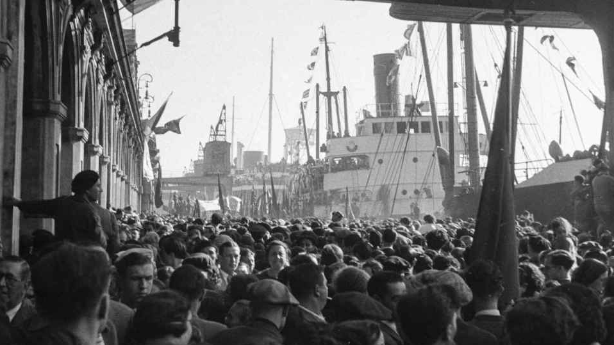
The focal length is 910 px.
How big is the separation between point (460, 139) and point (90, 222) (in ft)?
170

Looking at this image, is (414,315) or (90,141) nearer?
(414,315)

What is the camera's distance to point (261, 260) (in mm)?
10117

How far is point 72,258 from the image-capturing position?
3150 millimetres

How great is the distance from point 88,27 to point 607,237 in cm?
1190

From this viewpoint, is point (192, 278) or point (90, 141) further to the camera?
point (90, 141)

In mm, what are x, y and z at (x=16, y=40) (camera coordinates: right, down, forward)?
(-3199, -1453, 10009)

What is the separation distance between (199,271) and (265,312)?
2.72 ft

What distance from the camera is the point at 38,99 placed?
547 inches

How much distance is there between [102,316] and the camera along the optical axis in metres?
3.22

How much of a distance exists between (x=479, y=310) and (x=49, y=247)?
2858 mm

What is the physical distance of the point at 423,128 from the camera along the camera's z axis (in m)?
56.6

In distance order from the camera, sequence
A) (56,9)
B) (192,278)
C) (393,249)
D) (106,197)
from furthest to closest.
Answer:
(106,197)
(56,9)
(393,249)
(192,278)

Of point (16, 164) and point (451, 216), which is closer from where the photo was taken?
point (16, 164)

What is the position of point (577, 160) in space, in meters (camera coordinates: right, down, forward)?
(7.75, -0.35, 26.06)

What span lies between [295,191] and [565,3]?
2140 inches

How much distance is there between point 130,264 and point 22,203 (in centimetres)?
249

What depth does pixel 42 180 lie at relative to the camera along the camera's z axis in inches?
568

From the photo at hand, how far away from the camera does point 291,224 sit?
62.3ft

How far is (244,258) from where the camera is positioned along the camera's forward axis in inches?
360

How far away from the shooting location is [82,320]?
3.14 meters

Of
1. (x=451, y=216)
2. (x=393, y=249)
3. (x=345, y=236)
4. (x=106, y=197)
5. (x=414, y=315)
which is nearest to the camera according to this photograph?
(x=414, y=315)

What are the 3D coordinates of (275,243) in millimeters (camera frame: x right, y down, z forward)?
(-291, 666, 8507)
